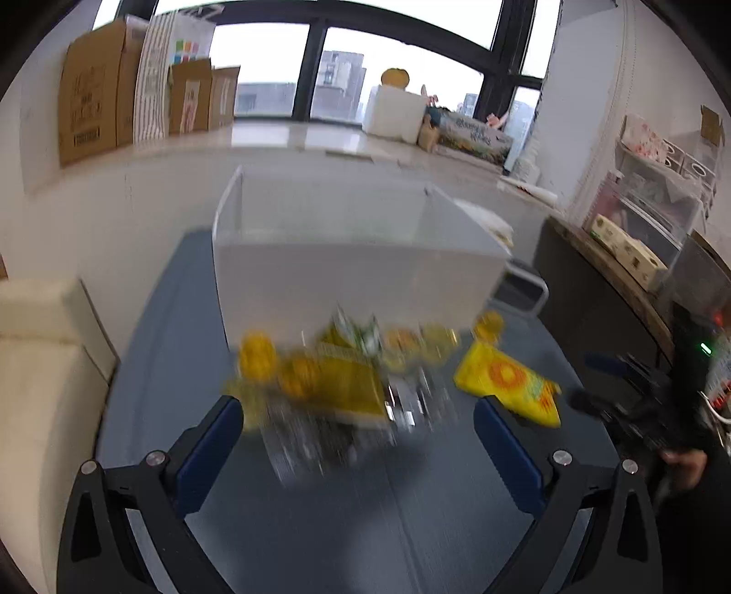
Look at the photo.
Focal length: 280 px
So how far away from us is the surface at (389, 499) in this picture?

18.0 cm

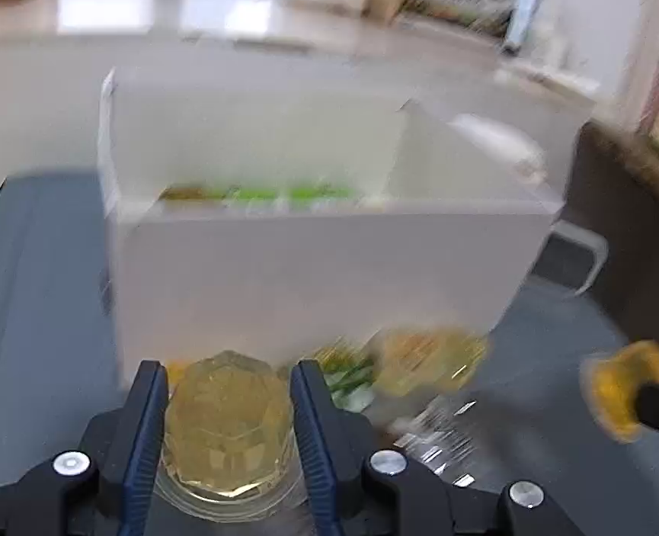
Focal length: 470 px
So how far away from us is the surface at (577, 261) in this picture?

41.8 cm

